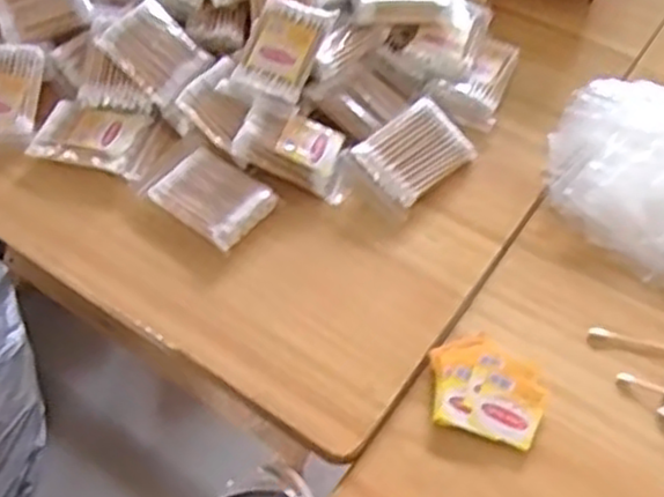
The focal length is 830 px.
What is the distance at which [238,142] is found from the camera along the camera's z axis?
0.600m

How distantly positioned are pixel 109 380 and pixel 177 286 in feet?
1.923

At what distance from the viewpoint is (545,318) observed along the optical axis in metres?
0.557

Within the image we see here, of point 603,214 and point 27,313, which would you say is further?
point 27,313

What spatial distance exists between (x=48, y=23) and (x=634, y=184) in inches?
18.78

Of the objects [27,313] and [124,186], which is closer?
[124,186]

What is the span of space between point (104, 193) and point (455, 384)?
0.284m

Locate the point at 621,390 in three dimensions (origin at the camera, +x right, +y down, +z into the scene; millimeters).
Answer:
(182, 89, 530)

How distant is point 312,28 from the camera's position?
62.0 cm

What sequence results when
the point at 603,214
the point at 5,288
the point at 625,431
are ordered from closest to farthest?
the point at 625,431 < the point at 603,214 < the point at 5,288

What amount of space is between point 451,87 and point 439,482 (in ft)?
1.001

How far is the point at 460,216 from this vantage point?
0.603m

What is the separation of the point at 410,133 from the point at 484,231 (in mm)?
91

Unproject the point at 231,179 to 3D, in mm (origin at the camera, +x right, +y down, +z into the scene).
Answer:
(-74, -51, 613)

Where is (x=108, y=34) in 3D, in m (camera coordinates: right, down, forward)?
(-0.176, -0.168, 0.648)

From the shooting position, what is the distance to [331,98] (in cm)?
63.8

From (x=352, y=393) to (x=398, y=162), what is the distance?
177mm

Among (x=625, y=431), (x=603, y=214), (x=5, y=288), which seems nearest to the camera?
(x=625, y=431)

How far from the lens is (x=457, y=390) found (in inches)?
20.41

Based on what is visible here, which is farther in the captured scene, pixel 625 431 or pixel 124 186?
pixel 124 186

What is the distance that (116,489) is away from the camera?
40.80 inches

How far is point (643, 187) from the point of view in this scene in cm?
59.4

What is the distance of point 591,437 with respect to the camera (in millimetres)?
510
